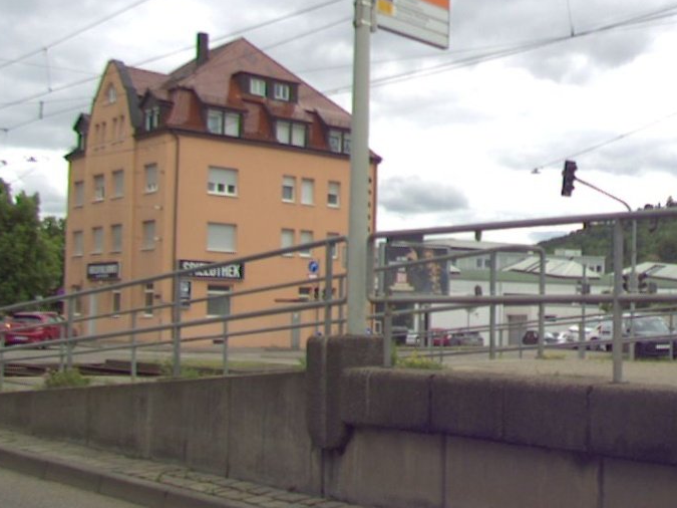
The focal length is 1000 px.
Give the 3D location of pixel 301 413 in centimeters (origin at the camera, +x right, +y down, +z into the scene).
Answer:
(-23, 106, 707)

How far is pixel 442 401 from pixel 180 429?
321 centimetres

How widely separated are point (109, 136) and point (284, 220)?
38.7ft

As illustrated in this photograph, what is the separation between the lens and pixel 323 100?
66854mm

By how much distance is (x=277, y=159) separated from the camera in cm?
6253

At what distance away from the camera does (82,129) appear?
70.2 m

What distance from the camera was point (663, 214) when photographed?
4931 mm

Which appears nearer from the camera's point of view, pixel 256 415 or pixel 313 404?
pixel 313 404

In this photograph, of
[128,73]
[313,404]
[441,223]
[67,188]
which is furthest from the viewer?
[67,188]

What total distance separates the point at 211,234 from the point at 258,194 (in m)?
3.78

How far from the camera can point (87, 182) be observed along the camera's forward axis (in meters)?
68.0

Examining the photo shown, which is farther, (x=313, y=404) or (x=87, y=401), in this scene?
(x=87, y=401)

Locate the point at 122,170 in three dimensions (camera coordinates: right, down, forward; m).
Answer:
(-12.27, -4.77, 63.46)

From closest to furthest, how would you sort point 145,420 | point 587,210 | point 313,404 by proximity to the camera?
point 587,210
point 313,404
point 145,420

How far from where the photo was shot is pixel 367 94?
6.94 metres

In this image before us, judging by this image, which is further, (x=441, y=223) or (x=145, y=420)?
(x=145, y=420)

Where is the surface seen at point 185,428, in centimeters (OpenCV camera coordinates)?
(-116, 135, 833)

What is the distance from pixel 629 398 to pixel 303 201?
2331 inches

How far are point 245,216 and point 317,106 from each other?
943cm

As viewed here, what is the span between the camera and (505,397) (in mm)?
5427

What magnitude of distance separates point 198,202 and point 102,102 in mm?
11117

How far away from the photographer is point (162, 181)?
194 feet

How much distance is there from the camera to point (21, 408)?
35.8ft
